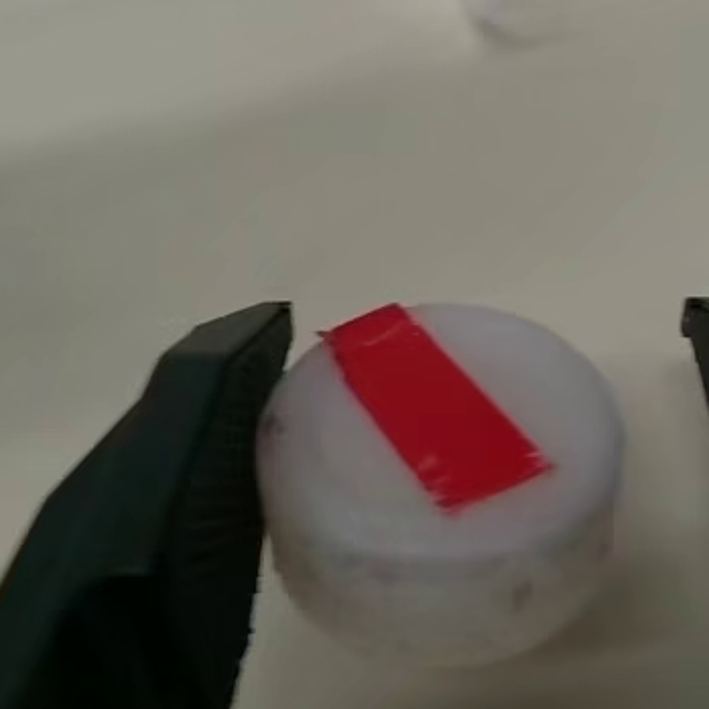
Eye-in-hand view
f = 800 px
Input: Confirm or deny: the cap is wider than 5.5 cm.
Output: No
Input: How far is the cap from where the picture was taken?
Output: 7.4 cm
